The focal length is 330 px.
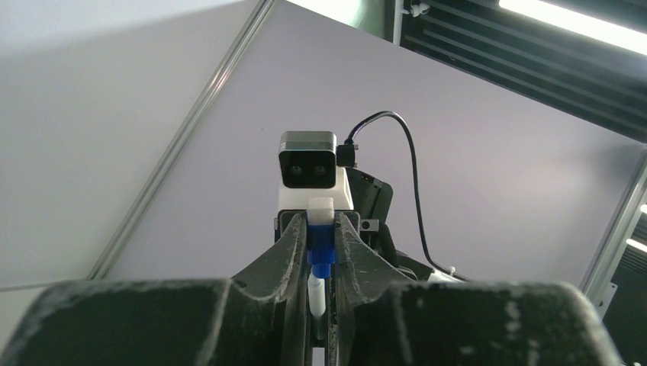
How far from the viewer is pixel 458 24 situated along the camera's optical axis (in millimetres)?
2405

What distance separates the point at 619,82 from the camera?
2.373 m

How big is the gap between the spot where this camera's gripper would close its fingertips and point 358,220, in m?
0.093

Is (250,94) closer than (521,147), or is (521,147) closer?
(521,147)

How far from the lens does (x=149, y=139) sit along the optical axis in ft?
2.697

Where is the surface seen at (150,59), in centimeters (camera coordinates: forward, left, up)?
(72.1, 38.7, 27.8)

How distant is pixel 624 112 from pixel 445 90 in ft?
8.402

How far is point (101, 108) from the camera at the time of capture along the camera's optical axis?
0.672 metres

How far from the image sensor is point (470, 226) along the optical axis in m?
0.765

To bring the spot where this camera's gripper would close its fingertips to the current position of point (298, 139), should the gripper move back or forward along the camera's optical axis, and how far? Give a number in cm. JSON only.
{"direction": "forward", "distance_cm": 9.1}

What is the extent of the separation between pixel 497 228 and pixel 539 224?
94 mm

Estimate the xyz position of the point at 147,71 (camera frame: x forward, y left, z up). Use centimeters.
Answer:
(72.8, 39.7, 25.3)

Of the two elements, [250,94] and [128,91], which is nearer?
[128,91]

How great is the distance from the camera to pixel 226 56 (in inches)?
36.56

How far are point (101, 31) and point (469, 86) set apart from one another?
819 millimetres

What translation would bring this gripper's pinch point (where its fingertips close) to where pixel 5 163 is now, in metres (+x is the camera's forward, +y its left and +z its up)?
(0.410, 0.548, 0.054)

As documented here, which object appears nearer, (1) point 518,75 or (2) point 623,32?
(2) point 623,32

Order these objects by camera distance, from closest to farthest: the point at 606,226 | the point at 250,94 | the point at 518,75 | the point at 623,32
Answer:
1. the point at 606,226
2. the point at 250,94
3. the point at 623,32
4. the point at 518,75

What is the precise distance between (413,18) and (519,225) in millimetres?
2325

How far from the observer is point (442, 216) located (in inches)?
30.65

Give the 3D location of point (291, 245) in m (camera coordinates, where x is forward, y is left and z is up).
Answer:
(0.105, 0.011, -0.019)

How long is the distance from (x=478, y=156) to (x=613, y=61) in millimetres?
2233

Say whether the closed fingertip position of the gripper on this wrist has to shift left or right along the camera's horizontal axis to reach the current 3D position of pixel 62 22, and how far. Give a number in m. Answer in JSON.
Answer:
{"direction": "left", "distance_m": 0.436}

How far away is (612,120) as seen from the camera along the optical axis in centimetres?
248.8

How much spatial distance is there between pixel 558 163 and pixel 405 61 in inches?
17.65

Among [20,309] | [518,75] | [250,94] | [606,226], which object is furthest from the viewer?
[518,75]

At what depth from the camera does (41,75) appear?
0.547 m
